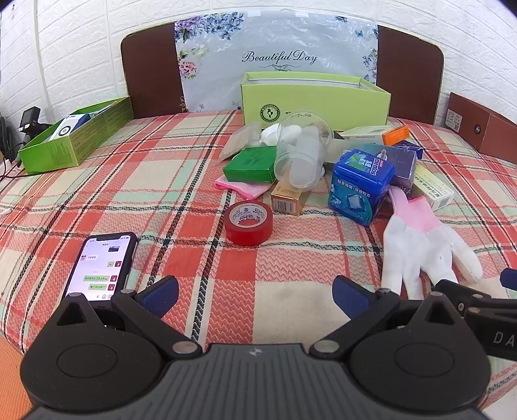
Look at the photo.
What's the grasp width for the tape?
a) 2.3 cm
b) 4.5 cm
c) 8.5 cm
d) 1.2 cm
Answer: b) 4.5 cm
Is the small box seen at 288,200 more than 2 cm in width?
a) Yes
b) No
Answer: a) Yes
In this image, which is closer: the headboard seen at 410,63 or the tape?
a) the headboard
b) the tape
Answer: b) the tape
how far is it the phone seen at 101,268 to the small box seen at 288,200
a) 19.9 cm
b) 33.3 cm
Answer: a) 19.9 cm
